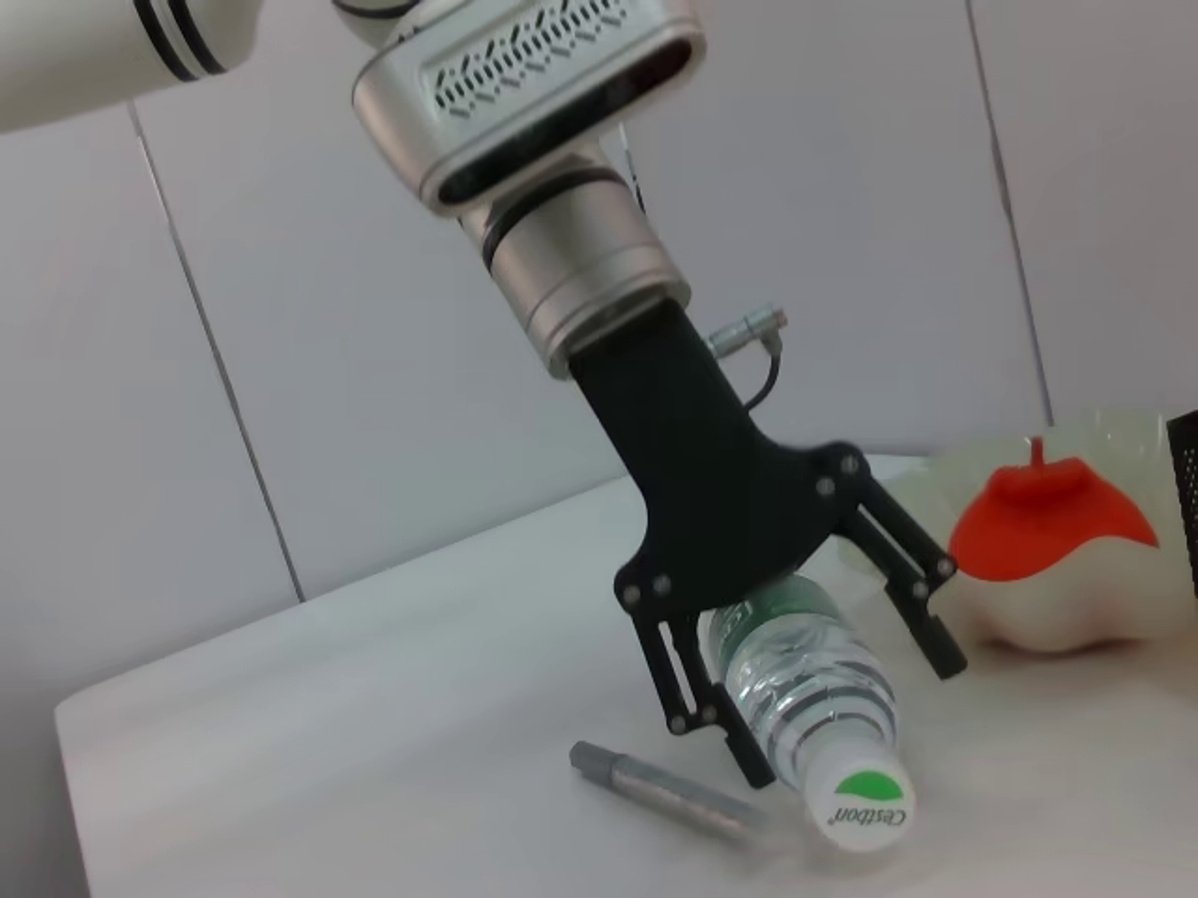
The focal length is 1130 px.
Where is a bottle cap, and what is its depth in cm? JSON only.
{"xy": [858, 790], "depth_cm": 35.4}
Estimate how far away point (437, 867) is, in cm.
44.5
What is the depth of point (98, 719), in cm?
75.7
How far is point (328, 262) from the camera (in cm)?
92.1
